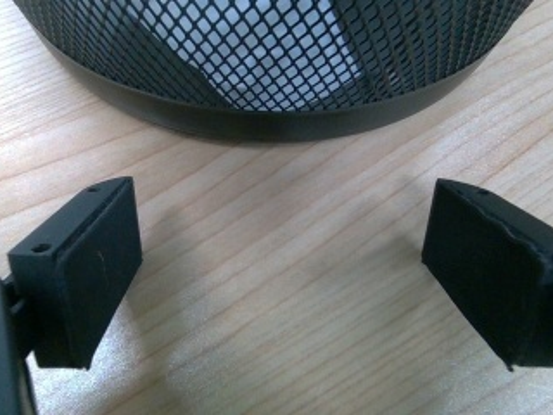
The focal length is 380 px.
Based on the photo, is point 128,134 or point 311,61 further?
point 128,134

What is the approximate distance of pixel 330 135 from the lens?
114 millimetres

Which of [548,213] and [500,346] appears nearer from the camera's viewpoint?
[500,346]

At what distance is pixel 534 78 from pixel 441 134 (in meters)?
0.044

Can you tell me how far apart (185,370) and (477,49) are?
11.6 cm

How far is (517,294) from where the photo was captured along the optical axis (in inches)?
2.60

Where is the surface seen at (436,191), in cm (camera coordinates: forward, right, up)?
(8.9, 3.7, 0.4)

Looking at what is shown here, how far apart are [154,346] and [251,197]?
0.047 meters

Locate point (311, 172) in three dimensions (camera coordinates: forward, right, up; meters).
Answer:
(0.112, 0.010, 0.011)

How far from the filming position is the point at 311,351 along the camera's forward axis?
9.1 cm

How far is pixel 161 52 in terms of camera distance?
89mm

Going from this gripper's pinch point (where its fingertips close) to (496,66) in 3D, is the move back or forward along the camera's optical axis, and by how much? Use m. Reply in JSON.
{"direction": "forward", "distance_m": 0.025}

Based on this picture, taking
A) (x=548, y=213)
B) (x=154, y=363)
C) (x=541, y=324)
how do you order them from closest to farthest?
(x=541, y=324) < (x=154, y=363) < (x=548, y=213)

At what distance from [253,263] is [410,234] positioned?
44mm

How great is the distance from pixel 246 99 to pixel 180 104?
18mm

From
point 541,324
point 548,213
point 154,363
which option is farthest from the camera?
point 548,213

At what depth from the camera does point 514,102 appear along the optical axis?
12.6 cm

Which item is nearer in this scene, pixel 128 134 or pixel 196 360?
pixel 196 360

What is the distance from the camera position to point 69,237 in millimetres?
65

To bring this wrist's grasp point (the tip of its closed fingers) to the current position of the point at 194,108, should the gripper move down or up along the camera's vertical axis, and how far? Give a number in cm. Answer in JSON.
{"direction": "up", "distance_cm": 2.2}

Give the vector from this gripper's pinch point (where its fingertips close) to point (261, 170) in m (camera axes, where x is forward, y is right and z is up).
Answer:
(0.004, -0.004, 0.006)

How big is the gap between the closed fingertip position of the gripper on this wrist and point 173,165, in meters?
0.032

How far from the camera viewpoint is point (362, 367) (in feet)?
0.297

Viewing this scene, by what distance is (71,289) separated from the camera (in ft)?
0.208

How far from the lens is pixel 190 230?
4.04 inches

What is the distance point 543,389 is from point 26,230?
138mm

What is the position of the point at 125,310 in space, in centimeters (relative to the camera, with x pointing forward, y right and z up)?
(9.3, -3.8, -2.6)
